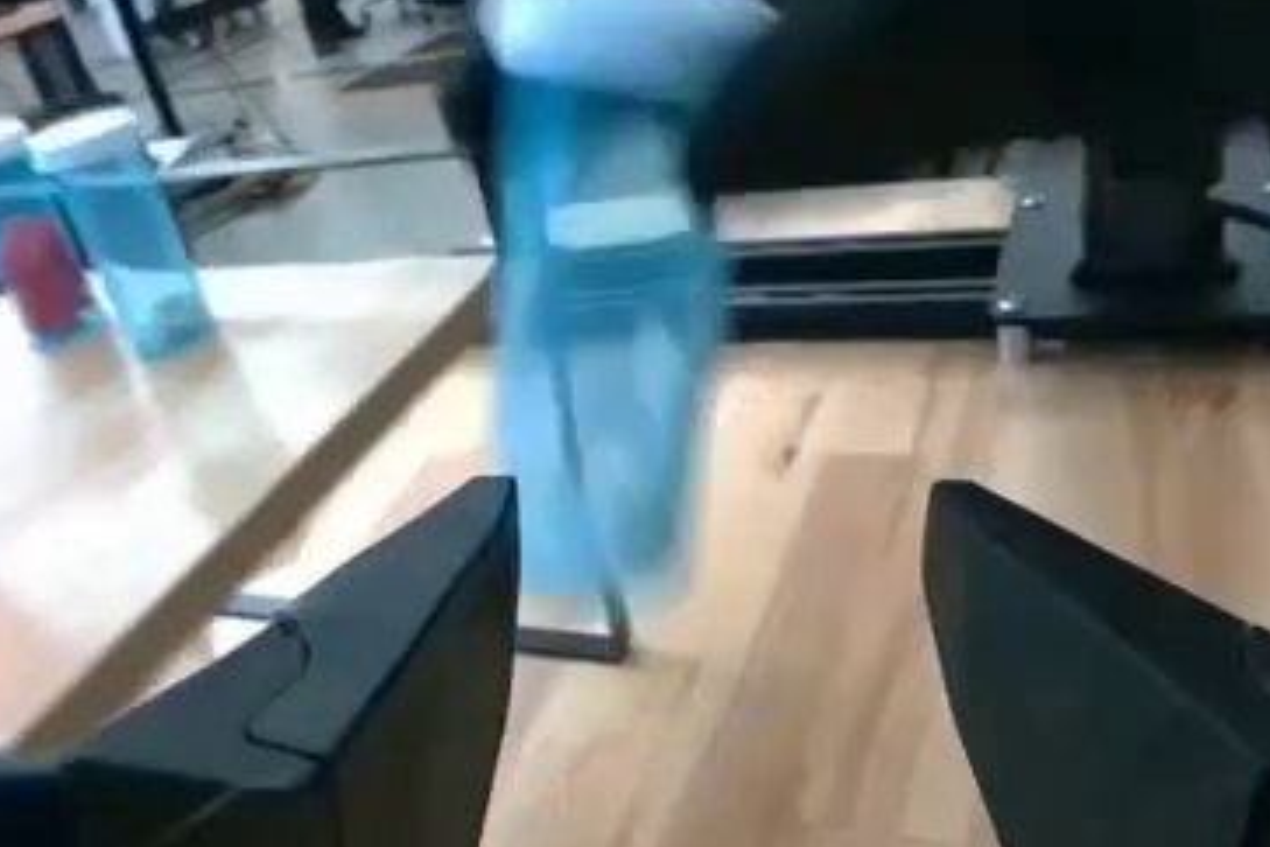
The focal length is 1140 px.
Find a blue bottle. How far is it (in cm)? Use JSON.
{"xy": [92, 159], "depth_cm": 28.3}
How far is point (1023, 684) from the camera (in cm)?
8.6
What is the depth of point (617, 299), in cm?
12.3
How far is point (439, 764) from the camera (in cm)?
7.4
